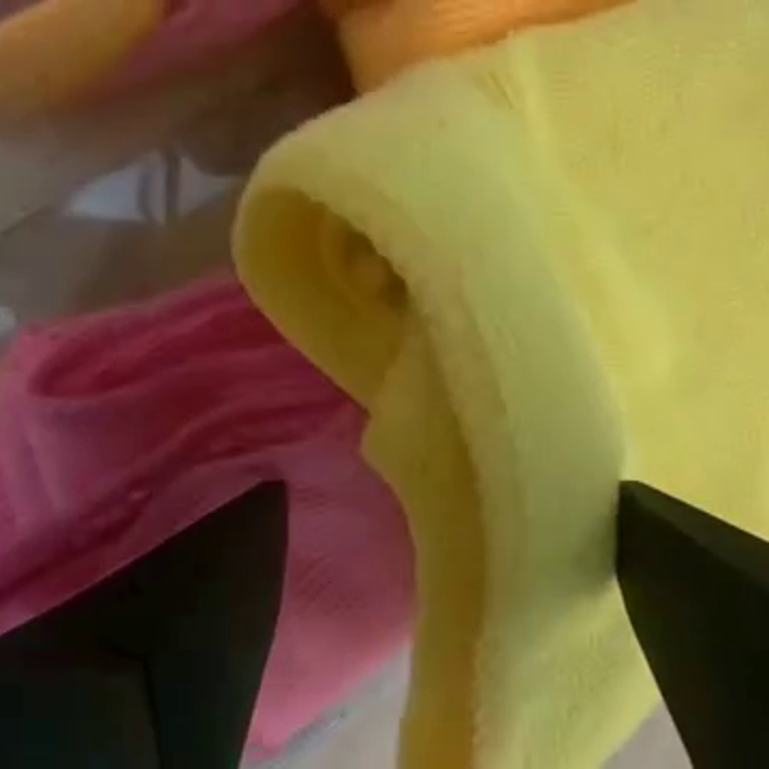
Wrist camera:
lateral delta fingertips to the orange towel at (396, 33)
Give it in millimetres.
=> Left by 11 millimeters.
State the gripper-frame displacement from the fingertips to the yellow towel at (567, 242). Give it in millimetres.
=> Right by 19 millimeters, up by 37 millimeters, forward by 26 millimeters.
What's the hand-relative offset to the pink towel at (165, 406) in millimetres?
=> Left by 50 millimeters, up by 12 millimeters, forward by 12 millimeters.
Could you estimate how far the orange towel at (396, 33) is from the camera in millimetres?
=> 125 millimeters.
My hand camera: how far up or down to the orange towel at (396, 33) from my aim in millimetres?
=> Up by 72 millimeters.
